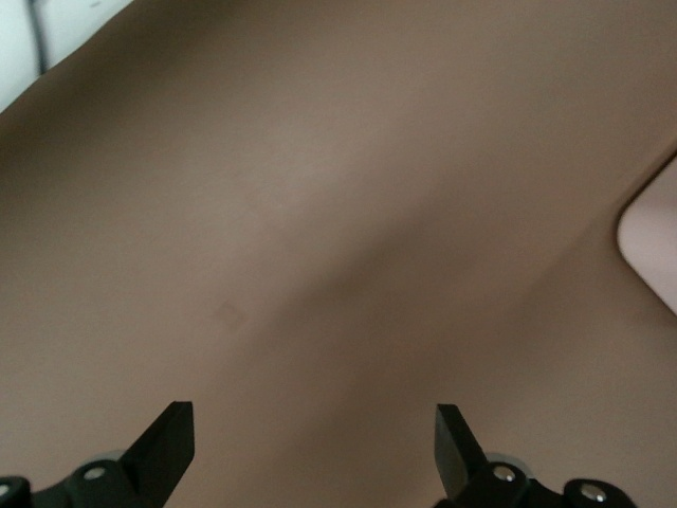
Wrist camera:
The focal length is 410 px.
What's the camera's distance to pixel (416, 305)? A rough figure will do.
~40 cm.
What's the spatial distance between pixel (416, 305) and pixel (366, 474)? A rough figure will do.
~18 cm.
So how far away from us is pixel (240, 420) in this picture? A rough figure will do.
~40 cm.
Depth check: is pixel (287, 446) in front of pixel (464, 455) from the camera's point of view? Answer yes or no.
No.
